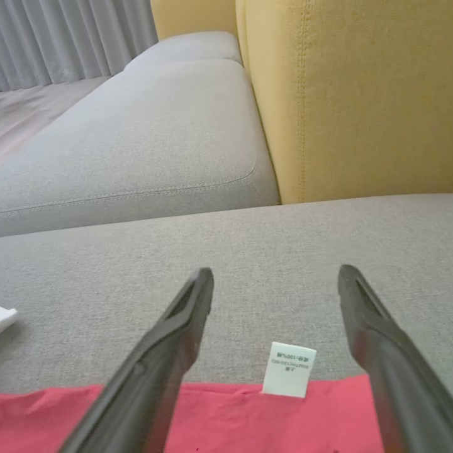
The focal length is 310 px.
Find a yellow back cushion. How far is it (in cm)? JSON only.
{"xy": [371, 94], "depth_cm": 38.3}
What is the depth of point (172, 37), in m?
2.282
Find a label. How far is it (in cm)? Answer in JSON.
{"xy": [289, 369], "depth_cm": 17.7}
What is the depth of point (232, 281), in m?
0.264
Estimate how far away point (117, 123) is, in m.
0.657
